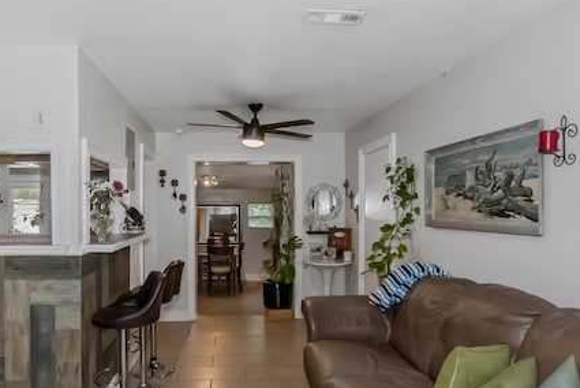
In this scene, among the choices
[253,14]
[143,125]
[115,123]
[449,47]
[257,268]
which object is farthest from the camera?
[257,268]

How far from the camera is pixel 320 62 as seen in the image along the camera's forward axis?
3.17 m

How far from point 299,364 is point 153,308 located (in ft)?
6.06

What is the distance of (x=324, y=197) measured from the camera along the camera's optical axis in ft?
19.5

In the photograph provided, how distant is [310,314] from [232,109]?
221 cm

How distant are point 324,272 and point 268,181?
3.32 m

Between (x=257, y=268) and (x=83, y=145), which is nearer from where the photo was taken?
(x=83, y=145)

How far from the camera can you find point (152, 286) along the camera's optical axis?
9.35 feet

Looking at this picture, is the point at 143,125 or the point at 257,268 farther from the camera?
the point at 257,268

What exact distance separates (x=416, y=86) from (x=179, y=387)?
3133 millimetres

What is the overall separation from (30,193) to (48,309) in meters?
1.39

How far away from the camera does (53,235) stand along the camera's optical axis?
254 cm

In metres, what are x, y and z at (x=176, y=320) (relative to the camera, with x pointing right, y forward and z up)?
(-1.44, 5.48, -1.60)

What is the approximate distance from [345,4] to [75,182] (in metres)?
1.81

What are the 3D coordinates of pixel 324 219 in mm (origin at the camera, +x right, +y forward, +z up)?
(425, 5971, -341)

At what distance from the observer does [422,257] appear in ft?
12.7

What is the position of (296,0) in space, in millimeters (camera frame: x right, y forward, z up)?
(22, 2242, 931)

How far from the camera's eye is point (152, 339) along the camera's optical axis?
12.1ft

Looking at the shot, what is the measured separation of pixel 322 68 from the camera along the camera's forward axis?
3.33 m

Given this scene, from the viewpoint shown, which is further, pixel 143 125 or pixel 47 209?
pixel 143 125

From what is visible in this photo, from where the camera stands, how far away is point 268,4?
226 centimetres

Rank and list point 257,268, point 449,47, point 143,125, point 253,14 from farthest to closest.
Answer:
point 257,268 → point 143,125 → point 449,47 → point 253,14

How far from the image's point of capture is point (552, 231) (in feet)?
8.07
